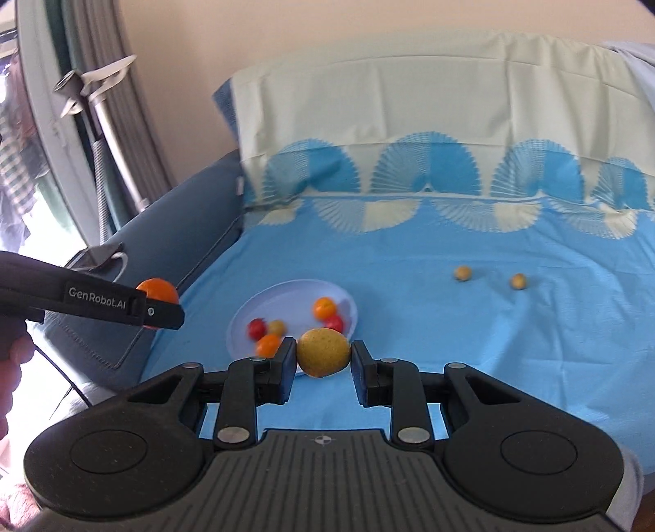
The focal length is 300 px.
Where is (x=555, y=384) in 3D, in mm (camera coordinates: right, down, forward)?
(281, 134, 279)

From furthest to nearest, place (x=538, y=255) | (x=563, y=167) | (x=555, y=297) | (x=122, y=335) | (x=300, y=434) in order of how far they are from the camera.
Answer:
(x=563, y=167) > (x=538, y=255) > (x=122, y=335) > (x=555, y=297) > (x=300, y=434)

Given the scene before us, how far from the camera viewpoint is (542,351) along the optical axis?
12.45 inches

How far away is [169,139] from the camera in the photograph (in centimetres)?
101.6

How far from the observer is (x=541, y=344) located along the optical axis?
325mm

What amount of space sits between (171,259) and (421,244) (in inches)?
19.30

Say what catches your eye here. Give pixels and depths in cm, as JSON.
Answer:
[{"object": "small yellow fruit", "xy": [324, 352], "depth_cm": 12.4}, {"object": "plate", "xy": [287, 297], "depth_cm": 51.4}]

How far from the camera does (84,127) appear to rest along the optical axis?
0.703 meters

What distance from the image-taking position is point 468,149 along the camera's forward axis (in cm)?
61.7

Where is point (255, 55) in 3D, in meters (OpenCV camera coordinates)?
(-0.214, -0.672, 0.745)

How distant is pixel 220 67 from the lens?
79.3 centimetres

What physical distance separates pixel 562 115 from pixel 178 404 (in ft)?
2.718

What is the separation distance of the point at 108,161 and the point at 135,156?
0.162 m

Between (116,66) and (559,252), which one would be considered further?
(116,66)

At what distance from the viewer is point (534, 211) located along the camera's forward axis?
0.557 m

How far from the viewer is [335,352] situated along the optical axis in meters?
0.125

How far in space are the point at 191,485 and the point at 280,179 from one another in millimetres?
778

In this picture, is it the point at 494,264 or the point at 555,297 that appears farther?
the point at 494,264
